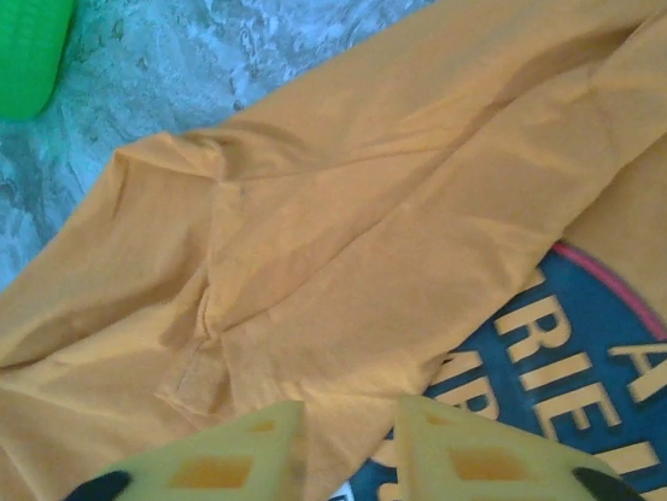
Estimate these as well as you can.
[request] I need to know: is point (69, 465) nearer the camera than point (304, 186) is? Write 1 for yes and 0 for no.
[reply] 0
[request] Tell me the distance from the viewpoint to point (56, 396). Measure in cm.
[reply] around 23.4 centimeters
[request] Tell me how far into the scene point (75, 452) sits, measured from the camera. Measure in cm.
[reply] around 23.5 centimeters
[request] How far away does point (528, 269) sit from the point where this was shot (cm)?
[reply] around 15.8 centimeters
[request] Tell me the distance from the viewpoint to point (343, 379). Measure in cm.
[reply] around 18.1 centimeters
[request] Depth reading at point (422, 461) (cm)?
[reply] around 7.2 centimeters
